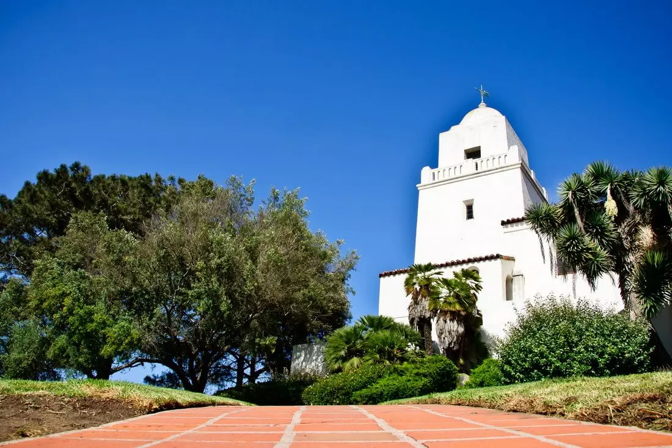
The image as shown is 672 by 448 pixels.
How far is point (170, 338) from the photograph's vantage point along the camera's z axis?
17.8m

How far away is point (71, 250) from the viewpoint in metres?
19.7

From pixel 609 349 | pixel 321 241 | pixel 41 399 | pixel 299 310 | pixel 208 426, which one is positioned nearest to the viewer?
pixel 208 426

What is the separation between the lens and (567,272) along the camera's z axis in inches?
679

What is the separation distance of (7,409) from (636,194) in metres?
15.3

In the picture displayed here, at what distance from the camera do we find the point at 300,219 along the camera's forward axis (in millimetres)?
24062

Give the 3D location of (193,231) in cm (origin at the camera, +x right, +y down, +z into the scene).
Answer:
(-528, 29, 1852)

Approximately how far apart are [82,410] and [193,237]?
40.4 feet

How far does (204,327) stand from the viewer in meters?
16.8

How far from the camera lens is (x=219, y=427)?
4.49 m

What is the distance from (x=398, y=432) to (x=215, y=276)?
13468 mm

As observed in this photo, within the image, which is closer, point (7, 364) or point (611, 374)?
point (611, 374)

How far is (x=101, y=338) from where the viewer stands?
622 inches

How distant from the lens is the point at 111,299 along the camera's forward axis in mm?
17203

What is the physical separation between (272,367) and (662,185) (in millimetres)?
17059

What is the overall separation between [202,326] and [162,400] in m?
9.80

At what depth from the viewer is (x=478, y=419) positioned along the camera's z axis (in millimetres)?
4922

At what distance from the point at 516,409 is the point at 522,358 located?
757cm

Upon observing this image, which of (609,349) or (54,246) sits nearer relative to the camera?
(609,349)

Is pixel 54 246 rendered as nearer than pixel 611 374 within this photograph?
No

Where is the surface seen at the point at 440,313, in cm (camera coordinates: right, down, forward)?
(349, 299, 1664)

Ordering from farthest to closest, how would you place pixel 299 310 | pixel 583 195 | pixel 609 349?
pixel 299 310 → pixel 583 195 → pixel 609 349

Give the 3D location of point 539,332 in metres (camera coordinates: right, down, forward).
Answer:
(5.38, 2.86, 13.23)
